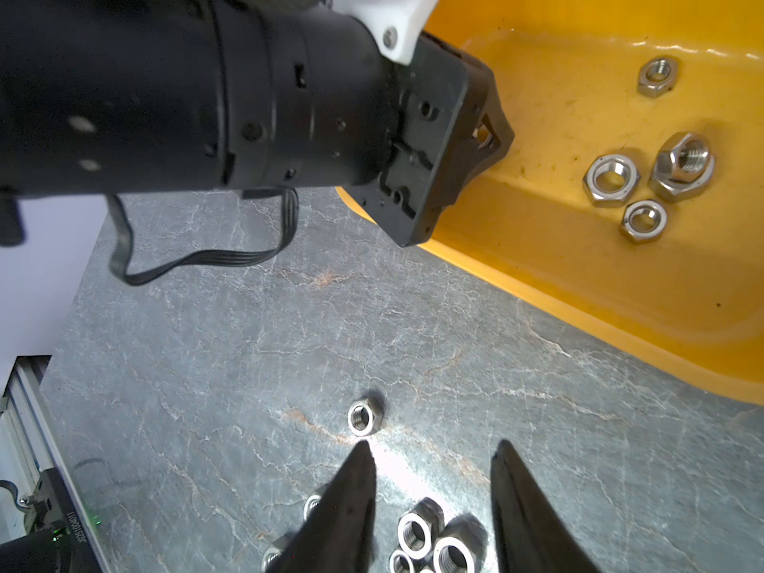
how far till the fingertips are even with the loose nuts at <416, 531>
Measure in mm. Answer: 46 millimeters from the fingertips.
Based on the wrist camera, what up or down move of the end effector aligns it with the loose nuts at <416, 531>, in mm? Answer: Shift 122 millimeters down to line up.
For the loose nuts at <416, 531>, what's the left/right correction for the gripper, in mm? Answer: 8 millimeters left, approximately.
